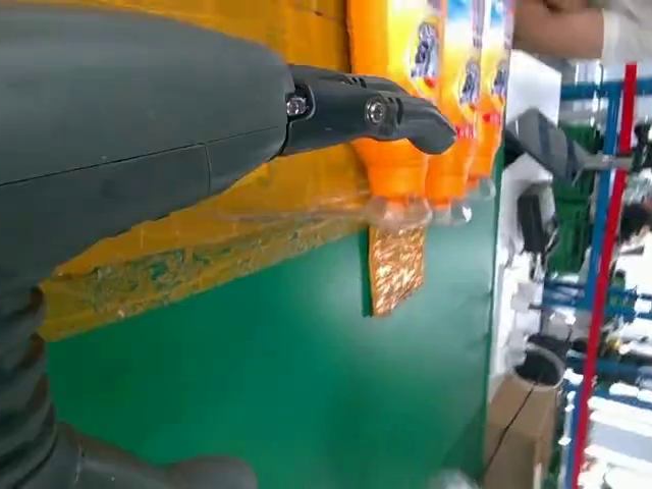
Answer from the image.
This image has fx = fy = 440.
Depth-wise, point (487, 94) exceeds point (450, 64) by 8.9 centimeters.
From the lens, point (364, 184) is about 41.1 centimeters away.
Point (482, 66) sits 45.5 centimeters from the camera.
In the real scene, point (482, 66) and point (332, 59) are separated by 18.9 centimeters, point to point.
